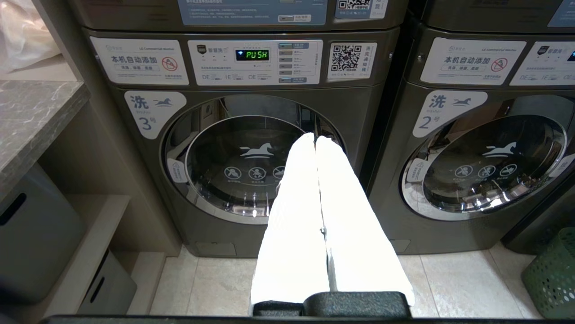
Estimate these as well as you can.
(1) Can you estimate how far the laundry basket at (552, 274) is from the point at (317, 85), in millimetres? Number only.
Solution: 1171
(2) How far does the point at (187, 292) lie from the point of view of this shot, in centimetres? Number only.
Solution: 121.9
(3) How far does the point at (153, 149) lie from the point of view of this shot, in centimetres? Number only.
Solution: 83.6
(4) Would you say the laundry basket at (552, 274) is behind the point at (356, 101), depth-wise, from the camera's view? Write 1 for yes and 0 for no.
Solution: 1
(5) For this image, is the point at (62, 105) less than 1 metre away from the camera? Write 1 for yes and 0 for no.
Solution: 1
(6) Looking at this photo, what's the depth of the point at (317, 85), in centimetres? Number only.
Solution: 69.7
